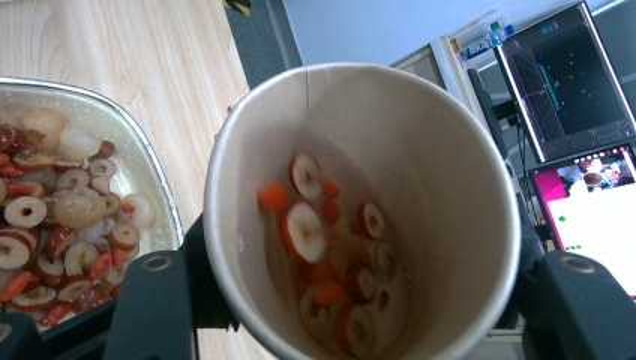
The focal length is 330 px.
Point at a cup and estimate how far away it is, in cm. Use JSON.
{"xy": [428, 143], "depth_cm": 9.7}
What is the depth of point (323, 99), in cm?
10.3
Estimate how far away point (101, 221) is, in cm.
18.2
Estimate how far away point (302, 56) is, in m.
1.70
